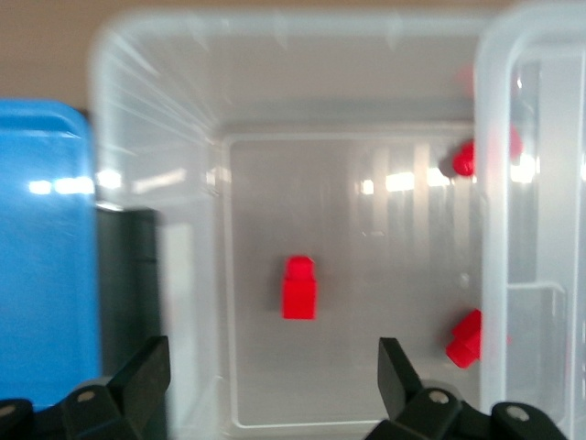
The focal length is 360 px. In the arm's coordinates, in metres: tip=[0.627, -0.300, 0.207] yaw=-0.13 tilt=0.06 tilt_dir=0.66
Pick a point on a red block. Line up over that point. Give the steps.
Red block: at (298, 287)
Where the gripper would land: (278, 274)
Error right in the image ≈ 0.020 m
Error up in the image ≈ -0.005 m
Image right, in the arm's axes = (cos(yaw), sin(yaw)) = (cos(-0.13), sin(-0.13)) = (0.992, -0.130)
Image up, in the arm's axes = (-sin(yaw), cos(yaw)) = (0.130, 0.992)
Move = error right × image right + error up × image up = 0.020 × (0.992, -0.130) + (-0.005) × (0.130, 0.992) = (0.019, -0.008) m
New position = tip + move = (0.627, -0.300) + (0.019, -0.008) = (0.646, -0.308) m
Distance to move = √(0.019² + (-0.008)²) = 0.021 m
Lined up before moving (within 0.02 m)? 0.021 ≥ 0.02, so no
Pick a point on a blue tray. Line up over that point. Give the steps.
Blue tray: at (40, 257)
Where the gripper would land: (278, 274)
Error right in the image ≈ -0.241 m
Error up in the image ≈ 0.026 m
Image right, in the arm's axes = (cos(yaw), sin(yaw)) = (cos(-0.13), sin(-0.13)) = (0.992, -0.130)
Image up, in the arm's axes = (-sin(yaw), cos(yaw)) = (0.130, 0.992)
Move = error right × image right + error up × image up = -0.241 × (0.992, -0.130) + 0.026 × (0.130, 0.992) = (-0.236, 0.057) m
New position = tip + move = (0.627, -0.300) + (-0.236, 0.057) = (0.391, -0.243) m
Distance to move = √((-0.236)² + 0.057²) = 0.243 m
Lined up before moving (within 0.02 m)? 0.243 ≥ 0.02, so no
